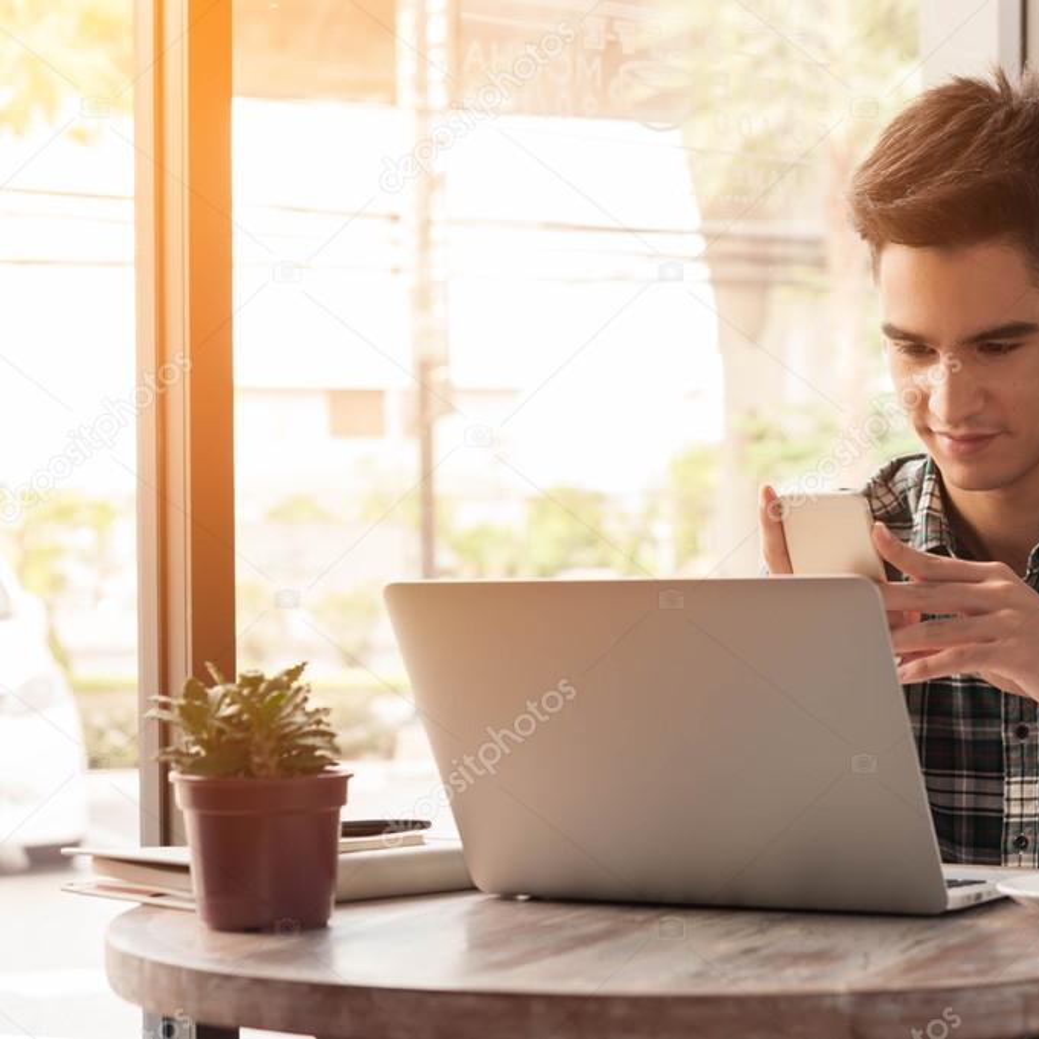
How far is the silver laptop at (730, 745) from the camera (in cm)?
234.3
